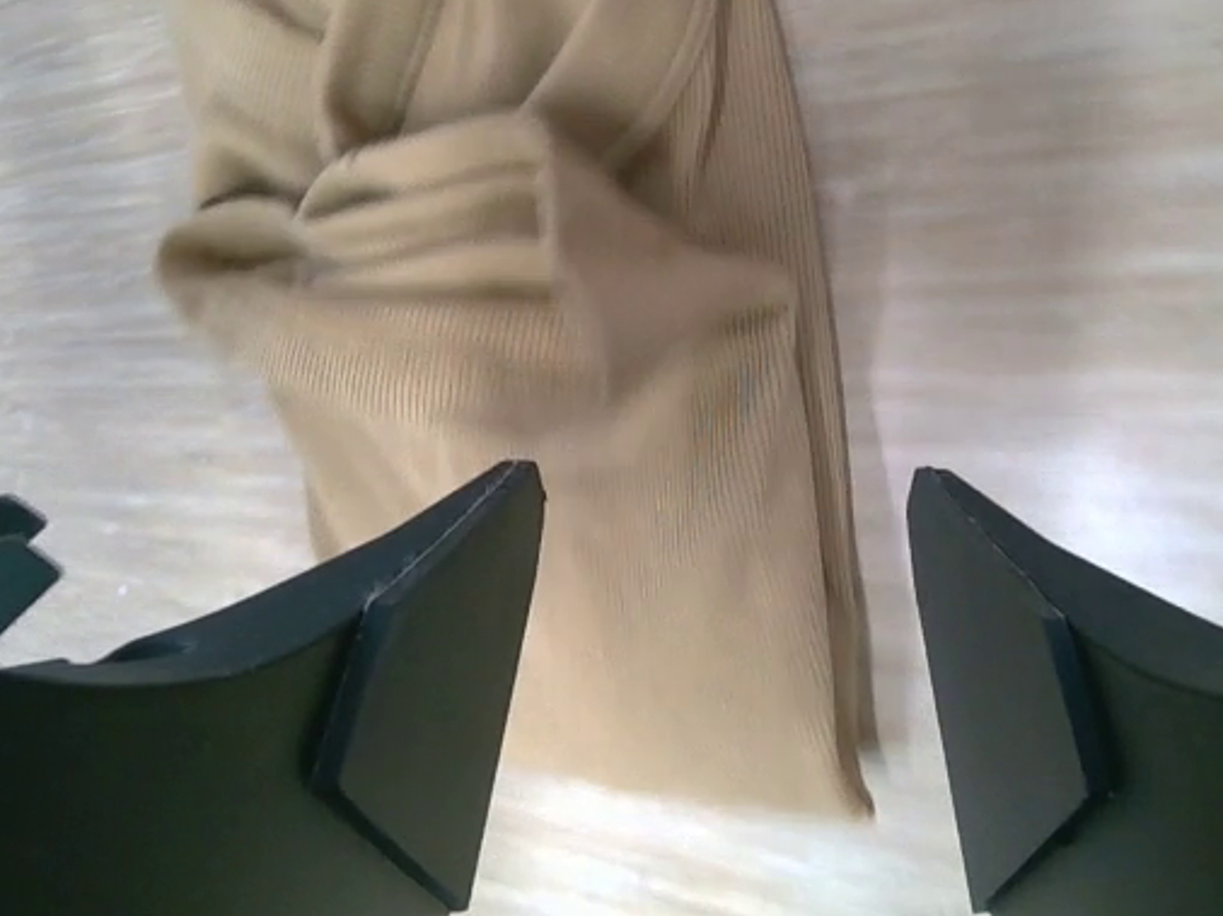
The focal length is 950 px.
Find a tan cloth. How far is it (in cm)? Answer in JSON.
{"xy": [503, 223], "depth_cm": 18.1}
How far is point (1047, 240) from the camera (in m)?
0.178
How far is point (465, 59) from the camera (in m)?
0.216
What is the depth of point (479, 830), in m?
0.118
